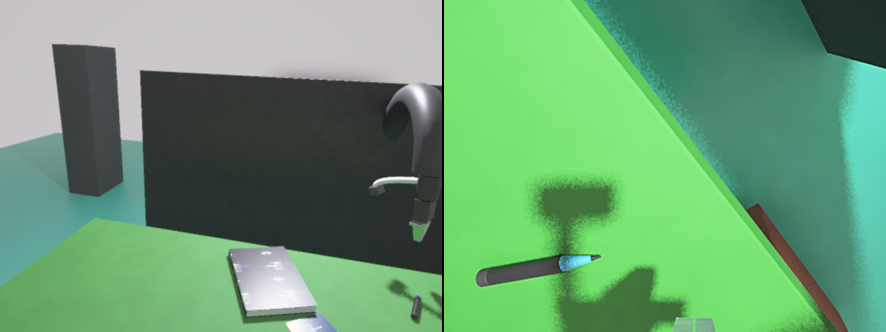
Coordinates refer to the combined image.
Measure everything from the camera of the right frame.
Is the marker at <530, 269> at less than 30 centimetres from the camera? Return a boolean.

true

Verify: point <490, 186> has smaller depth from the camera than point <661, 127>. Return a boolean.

false

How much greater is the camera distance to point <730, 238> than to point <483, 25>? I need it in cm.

5.1 centimetres

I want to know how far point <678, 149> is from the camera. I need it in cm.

19.3 centimetres

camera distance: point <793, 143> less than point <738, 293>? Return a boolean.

false

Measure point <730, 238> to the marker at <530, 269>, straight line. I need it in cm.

14.8 centimetres

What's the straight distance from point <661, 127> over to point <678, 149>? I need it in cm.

1.8 centimetres

